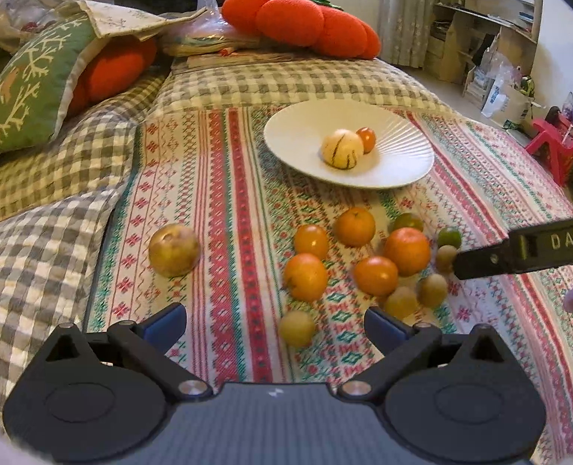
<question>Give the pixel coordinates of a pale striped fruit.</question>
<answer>(340, 149)</answer>
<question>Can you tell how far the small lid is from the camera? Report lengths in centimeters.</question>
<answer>I can't tell, because I don't see any small lid.</answer>
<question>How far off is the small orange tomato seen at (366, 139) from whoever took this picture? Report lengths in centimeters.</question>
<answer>Maybe 34.1 cm.</answer>
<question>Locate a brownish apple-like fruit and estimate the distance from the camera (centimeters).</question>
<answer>(174, 249), 22.2 cm</answer>
